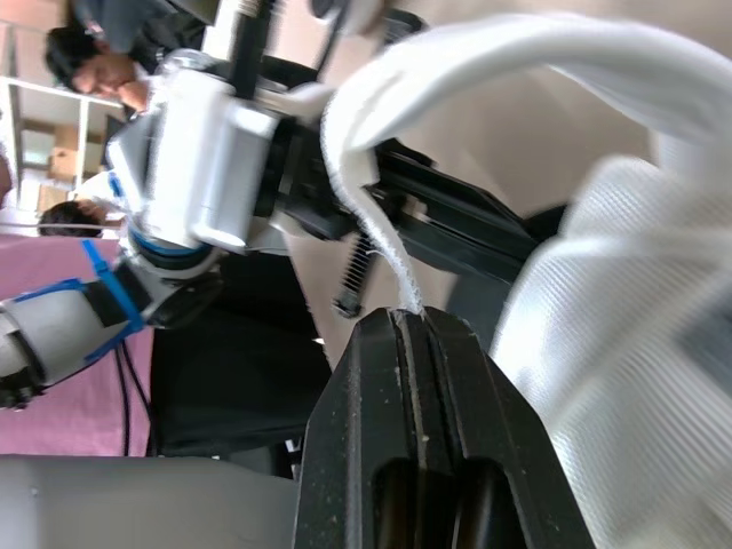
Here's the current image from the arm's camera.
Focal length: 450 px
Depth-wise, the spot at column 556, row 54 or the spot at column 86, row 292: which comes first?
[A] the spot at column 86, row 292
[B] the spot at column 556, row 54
[B]
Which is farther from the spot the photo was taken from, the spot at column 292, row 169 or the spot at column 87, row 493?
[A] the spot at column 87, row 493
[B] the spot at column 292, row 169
[A]
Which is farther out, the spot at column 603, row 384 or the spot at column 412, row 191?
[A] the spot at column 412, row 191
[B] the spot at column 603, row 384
[A]
